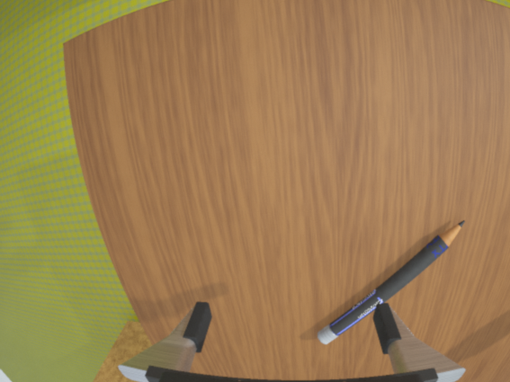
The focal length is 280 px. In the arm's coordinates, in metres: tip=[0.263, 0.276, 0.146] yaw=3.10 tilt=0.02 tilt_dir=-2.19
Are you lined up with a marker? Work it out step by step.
Marker: at (390, 285)
Spot straight below the gripper: (292, 247)
Gap right in the picture: about 0.073 m
Gap up in the picture: about -0.028 m
Picture right, in the arm's axes = (cos(yaw), sin(yaw)) = (cos(3.10), sin(3.10)) = (-0.999, 0.042)
Picture up, in the arm's axes = (-sin(yaw), cos(yaw)) = (-0.042, -0.999)
Move = gap right * picture right + gap up * picture up = 0.073 * (-0.999, 0.042) + (-0.028) * (-0.042, -0.999) = (-0.072, 0.031) m
Target = tip + move = (0.263, 0.276) + (-0.072, 0.031) = (0.191, 0.307) m
Length of the move = sqrt((-0.072)^2 + 0.031^2) = 0.078 m
Lined up (within 0.02 m)? 0.078 >= 0.02, so no
